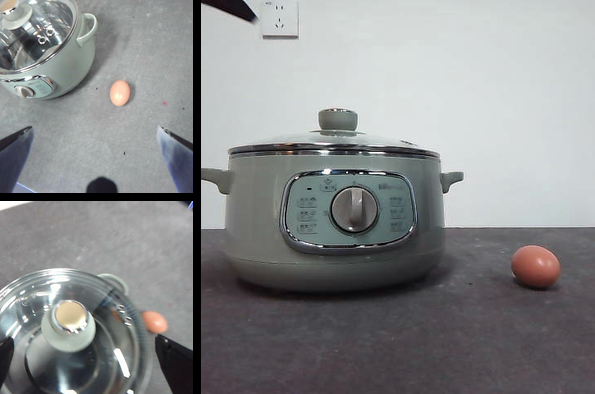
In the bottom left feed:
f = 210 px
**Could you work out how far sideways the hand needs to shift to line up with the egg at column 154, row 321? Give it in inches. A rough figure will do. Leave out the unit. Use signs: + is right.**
6

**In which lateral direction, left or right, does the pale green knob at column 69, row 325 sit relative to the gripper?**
left

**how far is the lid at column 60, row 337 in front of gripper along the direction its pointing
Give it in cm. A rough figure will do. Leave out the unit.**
11

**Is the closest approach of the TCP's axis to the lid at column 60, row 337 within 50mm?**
No.

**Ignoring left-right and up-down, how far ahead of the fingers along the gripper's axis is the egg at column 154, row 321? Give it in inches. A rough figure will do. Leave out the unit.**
12

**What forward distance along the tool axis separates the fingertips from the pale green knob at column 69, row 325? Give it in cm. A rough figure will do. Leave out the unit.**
11

